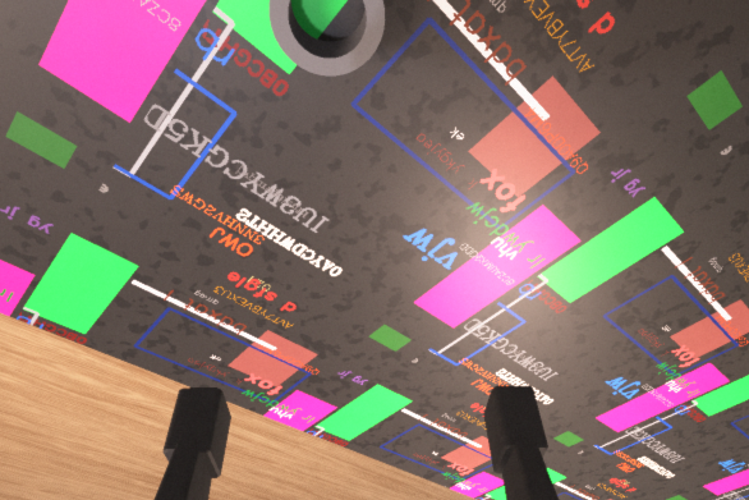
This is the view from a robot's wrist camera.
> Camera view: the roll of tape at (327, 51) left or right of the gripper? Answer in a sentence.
To line up with the roll of tape at (327, 51), the gripper must shift left.
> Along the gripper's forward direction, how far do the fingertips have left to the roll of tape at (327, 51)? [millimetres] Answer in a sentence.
Ignoring sideways offset, the roll of tape at (327, 51) is ahead of the fingertips along the approach axis by 172 mm.
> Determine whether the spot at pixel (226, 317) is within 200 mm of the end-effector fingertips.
no
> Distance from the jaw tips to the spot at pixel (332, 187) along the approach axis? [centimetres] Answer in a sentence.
The gripper's remaining advance to be level with the spot at pixel (332, 187) is 18.1 cm.
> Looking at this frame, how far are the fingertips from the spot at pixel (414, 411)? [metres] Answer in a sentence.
The gap from the gripper tips to the spot at pixel (414, 411) is around 0.352 m.
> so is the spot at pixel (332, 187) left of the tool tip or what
yes
